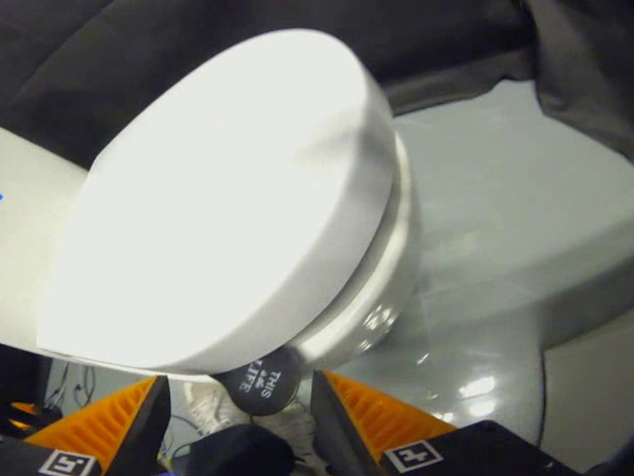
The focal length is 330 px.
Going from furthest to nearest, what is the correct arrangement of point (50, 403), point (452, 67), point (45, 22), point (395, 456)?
point (50, 403) > point (452, 67) > point (45, 22) > point (395, 456)

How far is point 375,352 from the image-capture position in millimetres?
493

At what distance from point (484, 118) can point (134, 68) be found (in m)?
0.707

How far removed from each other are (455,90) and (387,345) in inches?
23.76

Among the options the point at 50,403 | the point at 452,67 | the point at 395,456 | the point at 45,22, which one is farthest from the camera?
the point at 50,403

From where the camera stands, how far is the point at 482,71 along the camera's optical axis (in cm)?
59.8

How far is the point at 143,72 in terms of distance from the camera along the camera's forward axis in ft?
1.721

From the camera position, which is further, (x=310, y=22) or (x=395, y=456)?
(x=310, y=22)

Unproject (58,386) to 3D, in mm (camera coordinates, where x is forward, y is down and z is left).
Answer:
(800, 633, 885)

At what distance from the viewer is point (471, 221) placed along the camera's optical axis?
0.504 meters

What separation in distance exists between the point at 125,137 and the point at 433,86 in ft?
2.066

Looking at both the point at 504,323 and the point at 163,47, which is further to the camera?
the point at 163,47

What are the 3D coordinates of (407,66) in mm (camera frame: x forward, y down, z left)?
(620, -425, -225)

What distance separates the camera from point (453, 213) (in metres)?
0.523

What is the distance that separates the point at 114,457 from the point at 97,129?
82.0 cm

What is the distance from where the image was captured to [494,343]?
0.417 metres

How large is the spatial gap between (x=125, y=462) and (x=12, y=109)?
89.8 cm

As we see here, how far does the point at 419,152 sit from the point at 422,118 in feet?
0.324

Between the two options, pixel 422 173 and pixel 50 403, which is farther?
pixel 50 403

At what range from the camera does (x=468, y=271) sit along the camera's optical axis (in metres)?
0.477

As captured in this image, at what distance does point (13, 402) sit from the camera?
70.0 cm

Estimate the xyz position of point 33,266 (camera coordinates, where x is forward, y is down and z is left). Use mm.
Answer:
(337, 47, 391)

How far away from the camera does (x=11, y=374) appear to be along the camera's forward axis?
2.420ft
